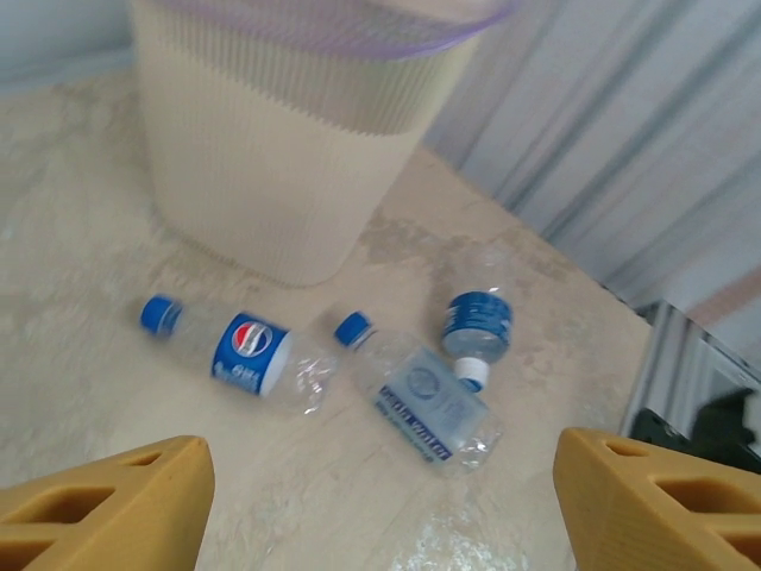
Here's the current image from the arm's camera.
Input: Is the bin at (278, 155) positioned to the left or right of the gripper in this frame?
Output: left
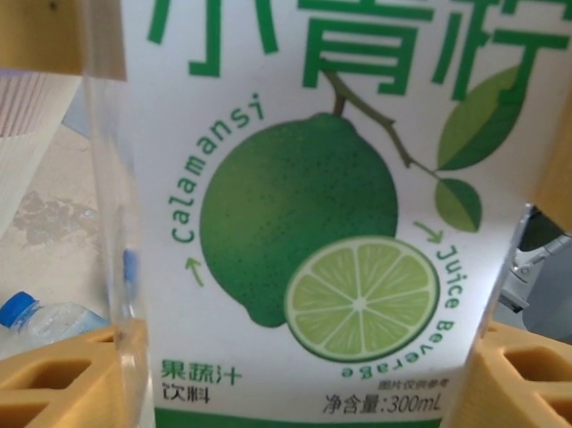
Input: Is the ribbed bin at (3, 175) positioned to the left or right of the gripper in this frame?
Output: left
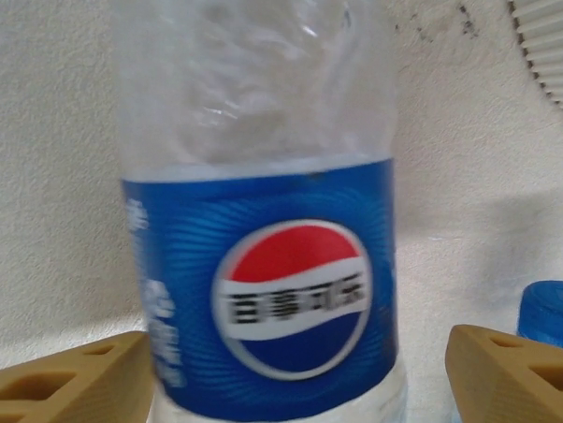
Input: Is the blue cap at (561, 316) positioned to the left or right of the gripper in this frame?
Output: right
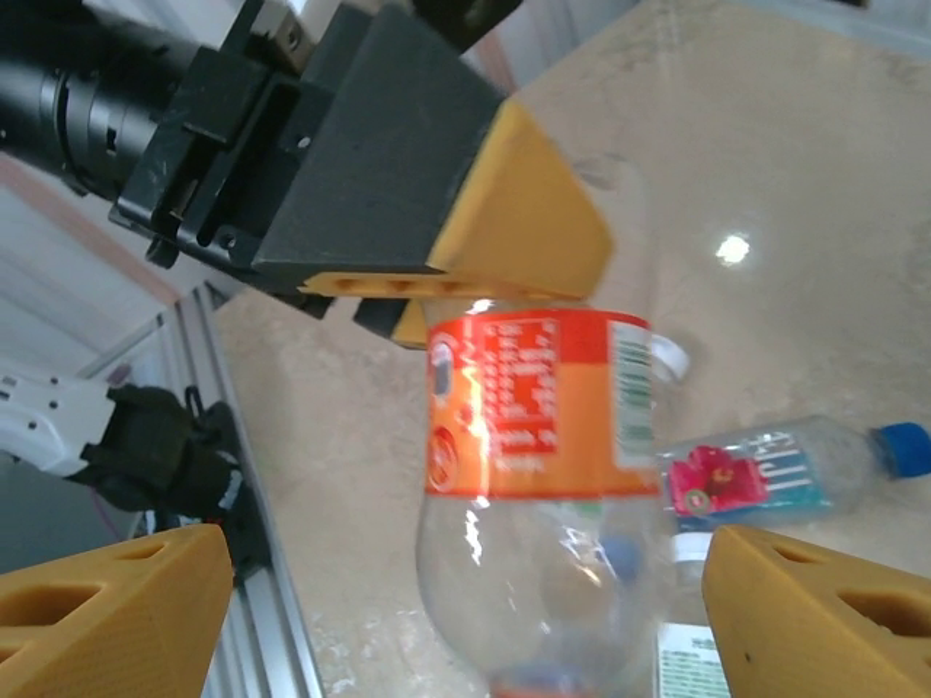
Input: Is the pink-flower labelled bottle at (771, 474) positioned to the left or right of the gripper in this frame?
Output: right
